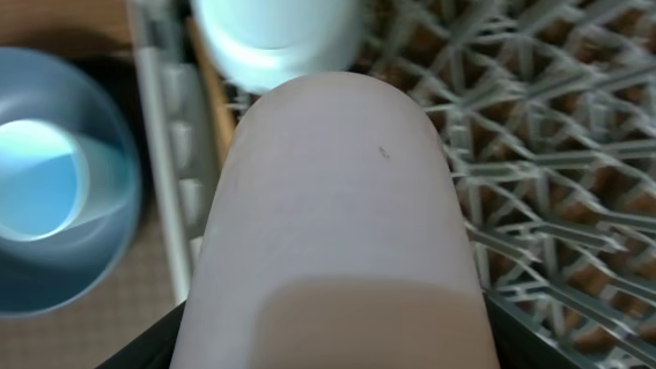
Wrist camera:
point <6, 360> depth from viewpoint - 33.0 cm
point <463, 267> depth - 7.7 cm
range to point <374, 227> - 7.1 cm
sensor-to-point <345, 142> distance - 8.3 cm
